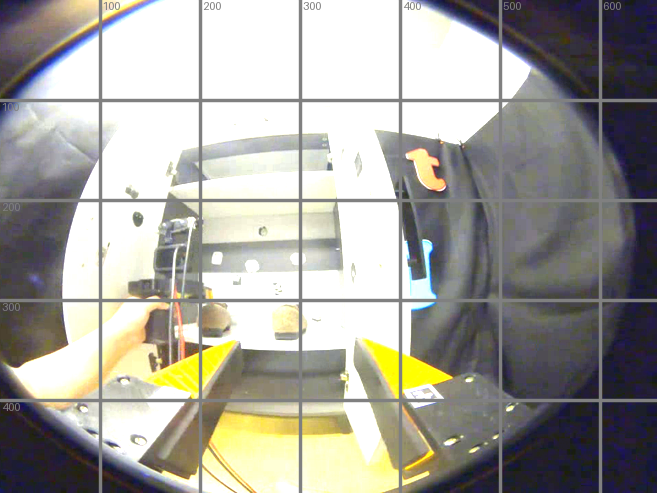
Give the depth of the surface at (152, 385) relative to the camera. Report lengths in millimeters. 52
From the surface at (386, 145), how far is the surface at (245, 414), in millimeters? 1264
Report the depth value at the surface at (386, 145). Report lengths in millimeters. 957
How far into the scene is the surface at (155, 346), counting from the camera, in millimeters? 353
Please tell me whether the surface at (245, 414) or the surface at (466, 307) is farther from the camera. surface at (466, 307)
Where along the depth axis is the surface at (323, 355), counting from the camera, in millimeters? 638
